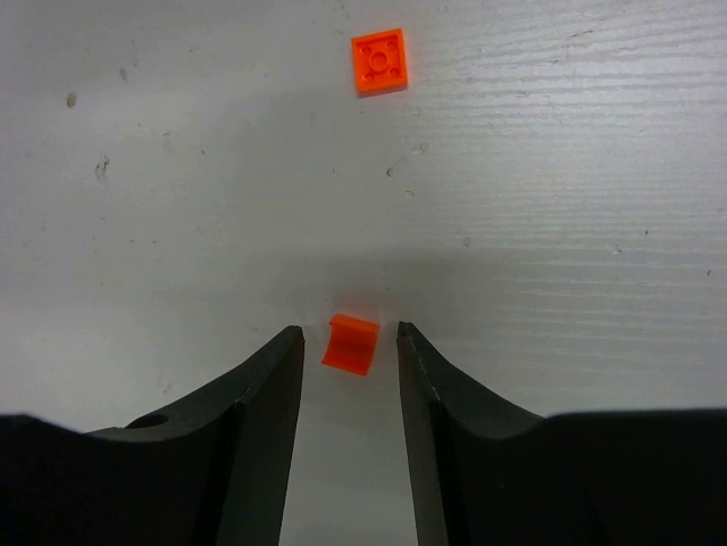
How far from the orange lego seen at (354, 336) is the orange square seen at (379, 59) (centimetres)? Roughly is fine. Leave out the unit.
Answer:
9
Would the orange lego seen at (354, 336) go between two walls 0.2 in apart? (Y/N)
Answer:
N
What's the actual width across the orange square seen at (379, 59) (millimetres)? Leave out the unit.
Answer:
16
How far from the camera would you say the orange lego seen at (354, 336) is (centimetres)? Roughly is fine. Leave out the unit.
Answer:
15
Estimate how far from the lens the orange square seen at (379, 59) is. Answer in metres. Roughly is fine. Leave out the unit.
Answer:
0.14
